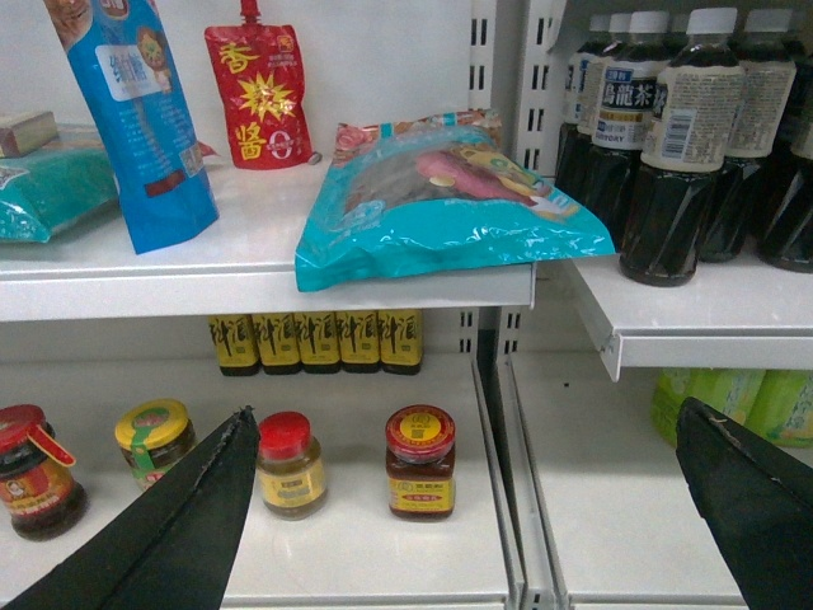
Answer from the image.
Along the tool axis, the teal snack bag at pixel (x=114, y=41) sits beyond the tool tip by 0.31 m.
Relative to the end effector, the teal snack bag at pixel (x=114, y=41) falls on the left.
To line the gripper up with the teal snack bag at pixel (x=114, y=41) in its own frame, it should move 0.21 m left and 0.06 m up.
